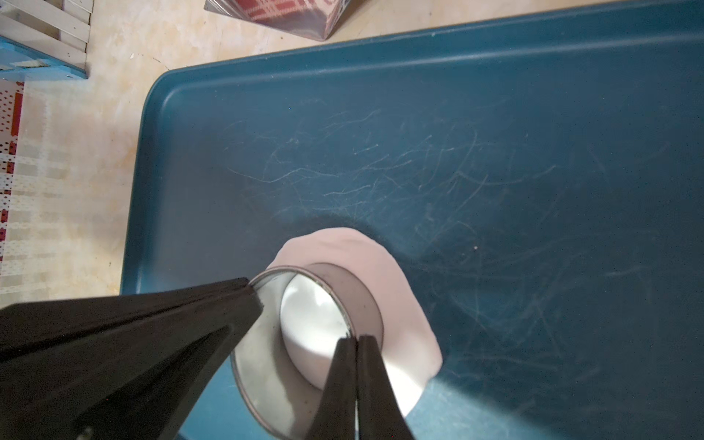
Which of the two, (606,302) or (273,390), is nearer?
(606,302)

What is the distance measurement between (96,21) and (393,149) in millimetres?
413

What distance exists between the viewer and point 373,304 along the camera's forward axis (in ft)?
0.406

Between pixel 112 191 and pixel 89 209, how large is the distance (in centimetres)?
5.4

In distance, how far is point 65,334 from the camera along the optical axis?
79mm

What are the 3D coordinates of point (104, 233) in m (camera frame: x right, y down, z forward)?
(-0.267, 0.017, 0.264)

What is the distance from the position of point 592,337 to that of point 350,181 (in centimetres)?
12.0

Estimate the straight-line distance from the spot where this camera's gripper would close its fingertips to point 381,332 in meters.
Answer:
0.029

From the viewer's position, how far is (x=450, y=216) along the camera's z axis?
11.7 cm

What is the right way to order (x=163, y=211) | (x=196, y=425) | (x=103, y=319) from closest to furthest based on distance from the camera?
(x=103, y=319), (x=196, y=425), (x=163, y=211)

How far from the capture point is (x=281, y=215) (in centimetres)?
15.8

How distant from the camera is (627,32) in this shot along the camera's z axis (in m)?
0.093

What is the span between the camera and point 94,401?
74 mm

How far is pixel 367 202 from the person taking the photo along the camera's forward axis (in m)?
0.134

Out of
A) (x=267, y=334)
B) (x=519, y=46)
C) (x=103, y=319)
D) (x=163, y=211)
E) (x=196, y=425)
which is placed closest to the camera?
(x=103, y=319)

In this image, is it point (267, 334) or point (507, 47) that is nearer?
point (507, 47)

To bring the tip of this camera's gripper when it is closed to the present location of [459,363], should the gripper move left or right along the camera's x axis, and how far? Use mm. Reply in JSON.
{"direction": "right", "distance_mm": 48}

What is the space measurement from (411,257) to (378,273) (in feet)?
0.062

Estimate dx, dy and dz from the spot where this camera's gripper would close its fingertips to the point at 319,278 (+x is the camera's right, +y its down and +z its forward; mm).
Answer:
(-15, -25, 12)

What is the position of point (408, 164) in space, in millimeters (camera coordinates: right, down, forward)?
(28, -25, 126)

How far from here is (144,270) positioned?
0.726 ft

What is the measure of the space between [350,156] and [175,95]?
0.184 metres

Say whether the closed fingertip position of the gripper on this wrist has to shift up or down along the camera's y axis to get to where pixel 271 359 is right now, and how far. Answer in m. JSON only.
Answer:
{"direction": "down", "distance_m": 0.023}

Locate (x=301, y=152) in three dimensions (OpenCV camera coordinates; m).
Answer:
(-0.032, -0.038, 0.155)

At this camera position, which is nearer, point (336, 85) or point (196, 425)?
point (336, 85)

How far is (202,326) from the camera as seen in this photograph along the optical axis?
101 mm

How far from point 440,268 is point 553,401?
0.062 m
